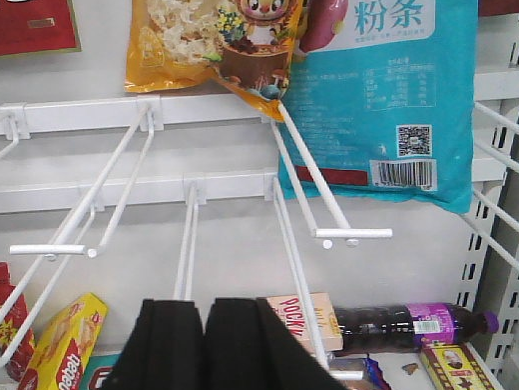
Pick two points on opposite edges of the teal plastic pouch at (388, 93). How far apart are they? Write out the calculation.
Real span ≈ 15.7 cm
Edge pixels: (289, 90), (472, 96)
Apparent span = √((472 - 289)² + (96 - 90)²) = 183 px
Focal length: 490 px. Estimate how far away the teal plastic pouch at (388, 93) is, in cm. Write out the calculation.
Depth = focal length × real span / apparent span = 490 × 15.7 / 183 = 42.0 cm
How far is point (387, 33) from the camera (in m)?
0.415
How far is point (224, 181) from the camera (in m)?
0.575
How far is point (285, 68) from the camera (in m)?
0.450
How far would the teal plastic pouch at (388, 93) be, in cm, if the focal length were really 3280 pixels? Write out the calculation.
Depth = focal length × real span / apparent span = 3280 × 15.7 / 183 = 281.4 cm
